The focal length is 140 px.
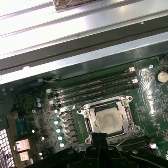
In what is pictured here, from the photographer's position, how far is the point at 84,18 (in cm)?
28.2

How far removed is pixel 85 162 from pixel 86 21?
261mm

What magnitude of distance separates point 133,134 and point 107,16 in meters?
0.233

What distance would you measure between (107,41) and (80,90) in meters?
0.157

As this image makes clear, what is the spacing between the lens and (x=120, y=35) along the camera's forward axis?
103 mm

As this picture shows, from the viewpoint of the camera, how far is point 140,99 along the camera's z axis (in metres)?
0.246

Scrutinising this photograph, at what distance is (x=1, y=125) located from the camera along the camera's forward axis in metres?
0.217

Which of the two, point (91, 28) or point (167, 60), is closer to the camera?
point (167, 60)

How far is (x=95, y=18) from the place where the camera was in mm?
281

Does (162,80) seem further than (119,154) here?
Yes

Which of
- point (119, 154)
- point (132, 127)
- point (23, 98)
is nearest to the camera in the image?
point (119, 154)

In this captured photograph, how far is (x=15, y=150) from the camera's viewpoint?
9.03 inches

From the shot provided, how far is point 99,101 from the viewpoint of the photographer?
24.9 cm

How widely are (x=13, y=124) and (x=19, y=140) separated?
30mm

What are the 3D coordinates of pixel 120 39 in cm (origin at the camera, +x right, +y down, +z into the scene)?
(2.8, -3.3, 10.4)

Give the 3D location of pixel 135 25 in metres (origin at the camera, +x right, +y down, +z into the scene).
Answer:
(0.038, -0.044, 0.102)

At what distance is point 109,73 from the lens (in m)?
0.250
